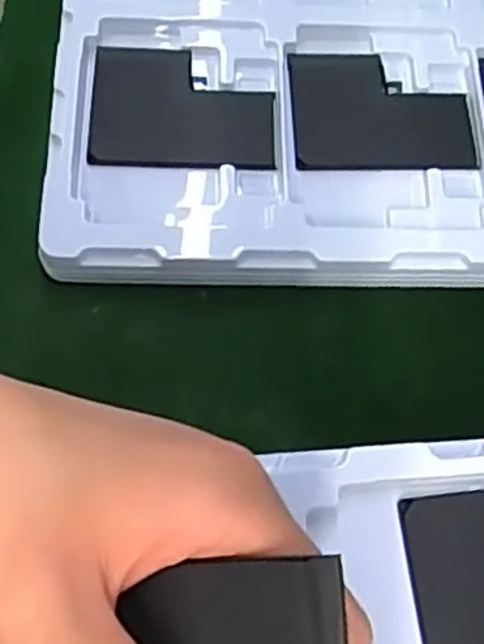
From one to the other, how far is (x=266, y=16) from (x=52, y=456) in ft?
0.97

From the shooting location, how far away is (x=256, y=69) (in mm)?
395

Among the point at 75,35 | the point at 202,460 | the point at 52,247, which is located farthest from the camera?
the point at 75,35

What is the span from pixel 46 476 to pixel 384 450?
136 mm

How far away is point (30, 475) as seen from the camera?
0.17 m

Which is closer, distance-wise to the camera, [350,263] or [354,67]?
[350,263]

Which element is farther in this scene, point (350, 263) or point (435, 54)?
point (435, 54)

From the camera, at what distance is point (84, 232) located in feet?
1.15

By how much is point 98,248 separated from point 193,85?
102mm

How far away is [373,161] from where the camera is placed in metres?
0.38

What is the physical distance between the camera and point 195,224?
358 millimetres

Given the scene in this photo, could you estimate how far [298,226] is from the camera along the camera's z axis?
1.181ft

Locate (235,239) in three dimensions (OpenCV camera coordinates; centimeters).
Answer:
(-0.3, -3.8, 35.5)

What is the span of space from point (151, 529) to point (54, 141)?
24.9 centimetres

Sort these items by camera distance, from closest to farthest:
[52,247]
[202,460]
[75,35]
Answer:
[202,460], [52,247], [75,35]

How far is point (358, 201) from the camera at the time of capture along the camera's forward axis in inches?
14.58

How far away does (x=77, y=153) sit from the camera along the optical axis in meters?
0.37

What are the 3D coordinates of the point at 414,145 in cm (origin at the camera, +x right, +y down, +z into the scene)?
(8.5, -8.8, 38.5)

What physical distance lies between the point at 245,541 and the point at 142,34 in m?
0.30

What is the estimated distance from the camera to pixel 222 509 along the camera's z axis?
0.17m

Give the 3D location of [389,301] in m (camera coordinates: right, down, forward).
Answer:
(0.069, -0.010, 0.370)

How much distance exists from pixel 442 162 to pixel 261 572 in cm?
26.8

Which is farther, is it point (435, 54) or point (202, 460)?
point (435, 54)
